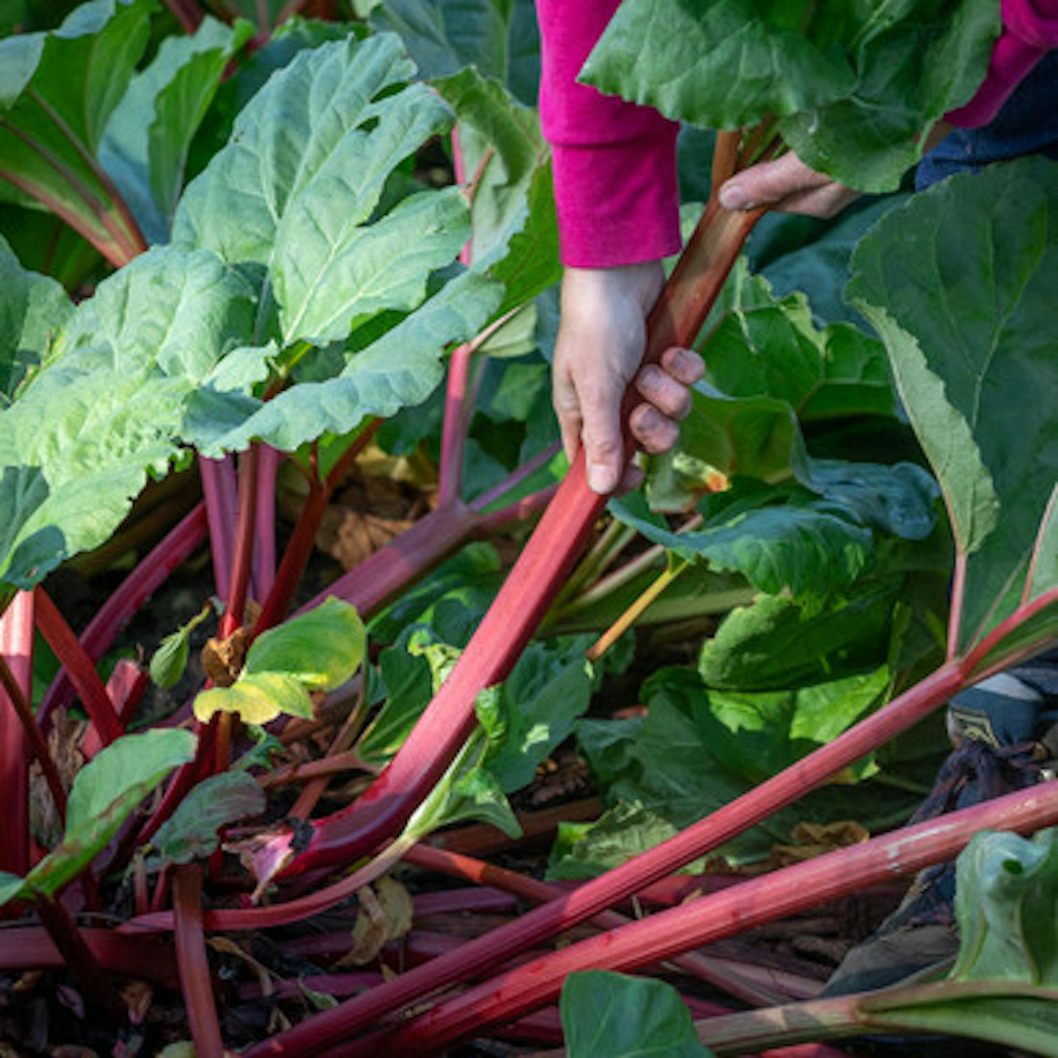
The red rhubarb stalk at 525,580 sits 1.77 meters from the camera.
